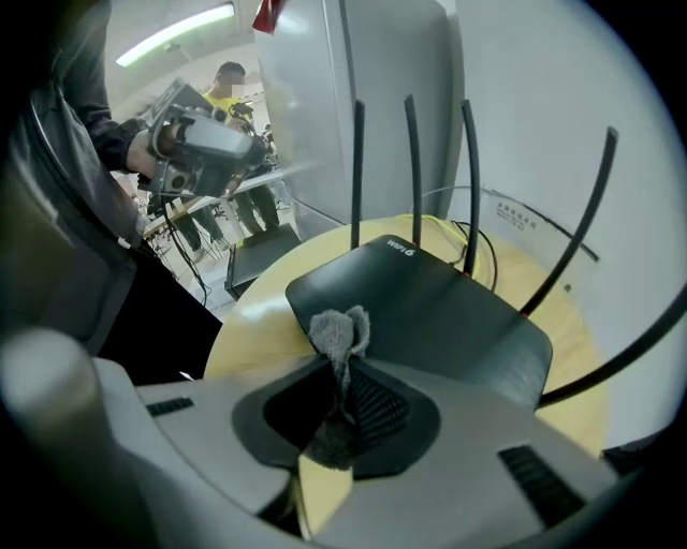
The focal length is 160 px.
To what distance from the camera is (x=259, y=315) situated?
0.203 metres

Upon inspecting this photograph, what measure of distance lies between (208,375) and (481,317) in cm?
30.2

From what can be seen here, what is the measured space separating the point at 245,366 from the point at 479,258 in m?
0.390

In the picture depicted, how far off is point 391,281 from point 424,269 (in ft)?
0.147

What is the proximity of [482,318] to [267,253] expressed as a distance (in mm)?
788

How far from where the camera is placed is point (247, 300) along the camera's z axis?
223mm

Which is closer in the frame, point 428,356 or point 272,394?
point 272,394

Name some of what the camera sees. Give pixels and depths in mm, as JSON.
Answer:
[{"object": "cloth", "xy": [340, 332], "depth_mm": 106}, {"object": "antennas", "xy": [415, 172], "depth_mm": 168}]

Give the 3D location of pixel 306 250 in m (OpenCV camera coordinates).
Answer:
(-0.070, -0.041, 0.302)

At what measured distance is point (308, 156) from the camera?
1.365 ft

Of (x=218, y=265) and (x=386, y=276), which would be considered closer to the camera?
(x=386, y=276)

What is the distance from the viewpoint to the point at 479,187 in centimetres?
12.4

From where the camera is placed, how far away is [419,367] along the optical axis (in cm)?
10.3

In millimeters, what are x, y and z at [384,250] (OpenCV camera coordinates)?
(54, -28, 206)

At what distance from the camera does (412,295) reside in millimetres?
150

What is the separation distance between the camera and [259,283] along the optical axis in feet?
0.815

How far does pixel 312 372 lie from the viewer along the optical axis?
0.080 metres

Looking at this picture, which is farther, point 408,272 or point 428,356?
point 408,272
